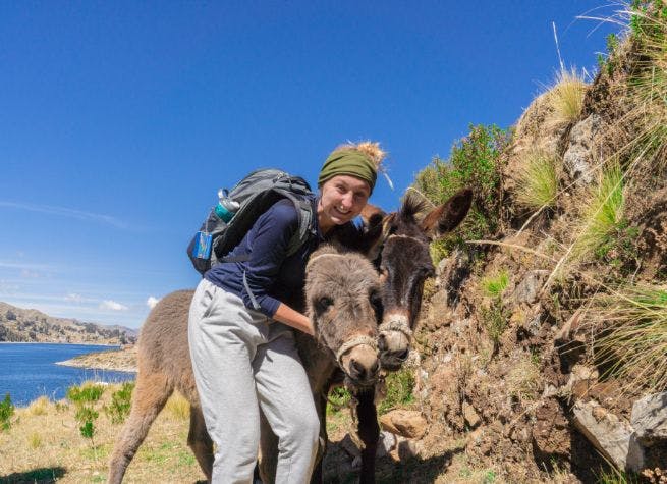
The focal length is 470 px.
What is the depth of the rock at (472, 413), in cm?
496.1
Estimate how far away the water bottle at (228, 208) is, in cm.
355.7
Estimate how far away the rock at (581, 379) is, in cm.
346.7
